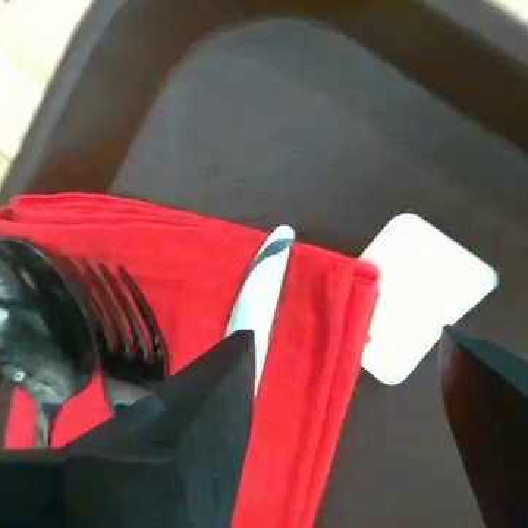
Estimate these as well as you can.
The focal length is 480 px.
<question>Estimate how much forward motion is left before the fingertips draw level with the small white card at column 418, row 299.</question>
<answer>3.8 cm.</answer>
<question>Quick one: is the spoon at column 21, row 317 leftward of the tool tip? Write 1 for yes and 0 for no.</question>
<answer>1</answer>
<question>Can you confirm the jaws are lined up with the folded red napkin at column 307, row 352 to within 1.3 cm? Write 1 for yes and 0 for no.</question>
<answer>0</answer>
<question>Operator question: is the small white card at column 418, row 299 on the right of the gripper? Write 1 for yes and 0 for no.</question>
<answer>1</answer>
<question>What forward distance along the gripper's pointing direction separates the fingertips from the spoon at column 21, row 317?</question>
<answer>4.7 cm.</answer>
<question>Approach-axis distance from fingertips to the folded red napkin at column 307, row 352, please.</question>
<answer>3.4 cm.</answer>
